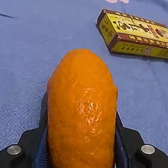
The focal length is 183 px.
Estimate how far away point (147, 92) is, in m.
0.191
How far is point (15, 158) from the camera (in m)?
0.068
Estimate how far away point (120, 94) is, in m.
0.174
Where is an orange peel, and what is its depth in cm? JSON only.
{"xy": [83, 128], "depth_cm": 8.2}
